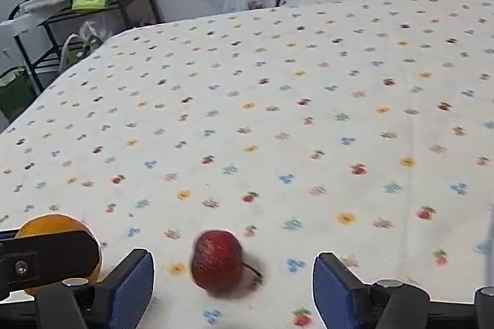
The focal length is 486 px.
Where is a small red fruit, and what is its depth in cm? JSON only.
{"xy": [217, 260], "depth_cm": 19.5}
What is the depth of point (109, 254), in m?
0.24
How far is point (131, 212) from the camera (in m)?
0.26
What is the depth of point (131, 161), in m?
0.31
